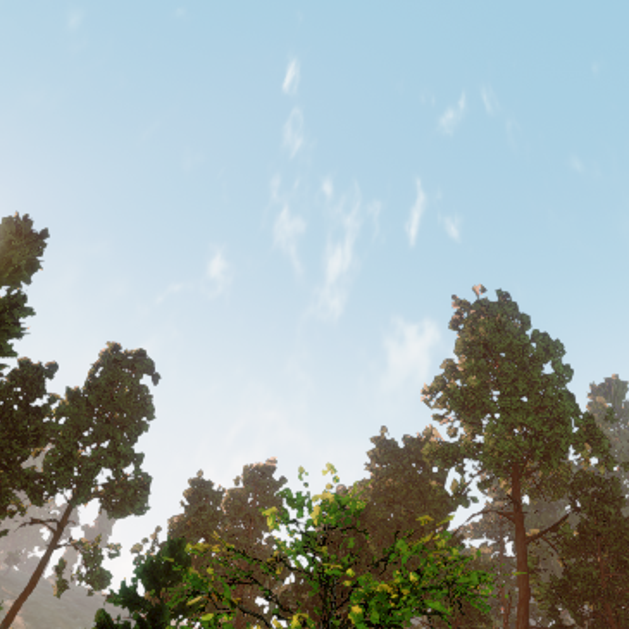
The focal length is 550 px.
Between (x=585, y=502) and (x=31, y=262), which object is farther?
(x=585, y=502)

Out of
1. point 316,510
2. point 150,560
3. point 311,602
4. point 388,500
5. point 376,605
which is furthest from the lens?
point 388,500

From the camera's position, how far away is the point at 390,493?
56820 mm

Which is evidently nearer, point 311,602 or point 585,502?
point 311,602

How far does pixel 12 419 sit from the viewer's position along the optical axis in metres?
42.0

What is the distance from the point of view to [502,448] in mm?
45044

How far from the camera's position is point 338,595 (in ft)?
136

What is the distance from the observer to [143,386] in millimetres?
51212

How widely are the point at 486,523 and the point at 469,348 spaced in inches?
994

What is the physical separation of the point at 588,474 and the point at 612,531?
710 centimetres

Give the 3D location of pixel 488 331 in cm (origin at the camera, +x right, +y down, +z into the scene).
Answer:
(1929, 209, 5806)

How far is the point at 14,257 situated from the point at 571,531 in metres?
51.2

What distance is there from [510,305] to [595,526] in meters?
28.6

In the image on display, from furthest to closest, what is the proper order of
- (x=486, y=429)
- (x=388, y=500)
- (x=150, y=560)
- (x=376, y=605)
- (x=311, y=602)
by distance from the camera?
1. (x=388, y=500)
2. (x=486, y=429)
3. (x=311, y=602)
4. (x=150, y=560)
5. (x=376, y=605)

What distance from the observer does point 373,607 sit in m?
13.8

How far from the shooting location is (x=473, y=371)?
5885 centimetres

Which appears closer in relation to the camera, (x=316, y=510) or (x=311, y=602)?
(x=316, y=510)

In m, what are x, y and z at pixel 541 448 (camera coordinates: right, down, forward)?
(19.85, 11.81, 44.66)

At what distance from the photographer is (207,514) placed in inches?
2017

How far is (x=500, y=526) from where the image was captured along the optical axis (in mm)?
68226

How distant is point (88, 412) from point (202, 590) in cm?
3241

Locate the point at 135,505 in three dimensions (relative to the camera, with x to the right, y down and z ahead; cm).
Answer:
(-1303, 1462, 4322)

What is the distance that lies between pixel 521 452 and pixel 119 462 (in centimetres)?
3269
